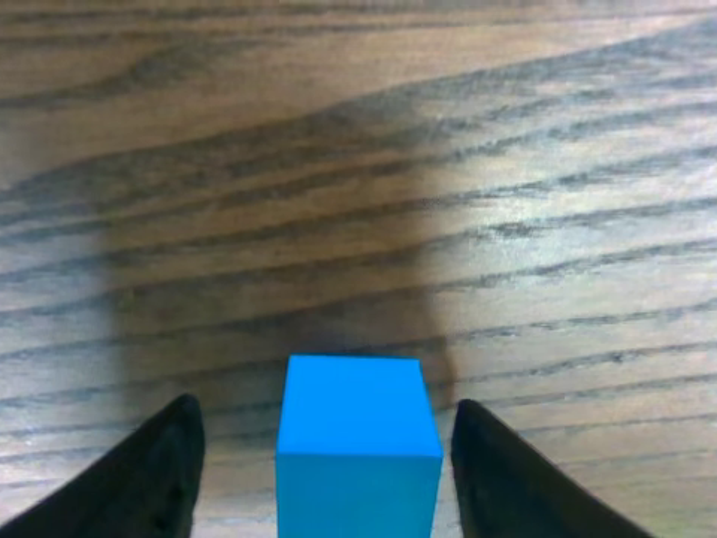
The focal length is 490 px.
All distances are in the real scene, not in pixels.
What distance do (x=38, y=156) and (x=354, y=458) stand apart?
7.1cm

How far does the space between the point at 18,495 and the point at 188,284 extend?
7.0cm

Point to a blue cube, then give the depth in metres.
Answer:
(357, 440), 0.075 metres

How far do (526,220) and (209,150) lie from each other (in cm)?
5.6

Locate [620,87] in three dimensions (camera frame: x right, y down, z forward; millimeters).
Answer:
(41, -29, 80)

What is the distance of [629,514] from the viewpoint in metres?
0.12

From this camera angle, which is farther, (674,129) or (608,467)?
(608,467)

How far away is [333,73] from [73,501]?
0.07 metres

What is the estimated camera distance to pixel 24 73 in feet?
0.24

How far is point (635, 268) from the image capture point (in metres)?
0.09

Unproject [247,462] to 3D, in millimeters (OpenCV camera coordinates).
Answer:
(-25, 43, 105)

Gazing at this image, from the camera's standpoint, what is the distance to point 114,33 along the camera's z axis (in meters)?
0.07

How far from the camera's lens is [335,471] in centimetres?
7.3

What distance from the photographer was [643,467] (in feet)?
0.37

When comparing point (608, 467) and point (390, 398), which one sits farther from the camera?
point (608, 467)

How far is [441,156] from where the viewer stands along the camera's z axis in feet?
0.27

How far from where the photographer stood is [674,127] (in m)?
0.08
